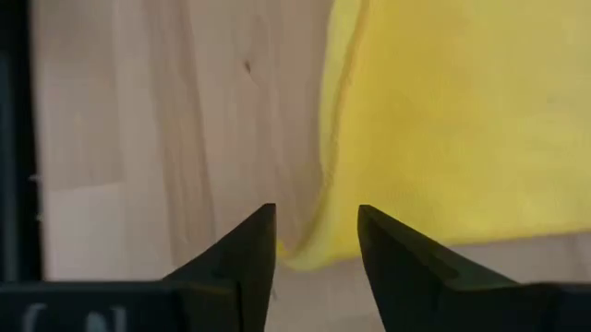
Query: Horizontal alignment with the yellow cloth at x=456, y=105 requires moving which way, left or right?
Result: right
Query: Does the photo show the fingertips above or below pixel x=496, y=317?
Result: above
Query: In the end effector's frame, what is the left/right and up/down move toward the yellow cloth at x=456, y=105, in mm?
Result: right 77 mm, then up 30 mm
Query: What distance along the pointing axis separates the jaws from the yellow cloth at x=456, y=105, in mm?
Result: 68 mm
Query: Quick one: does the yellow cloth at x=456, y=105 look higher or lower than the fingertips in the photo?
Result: higher
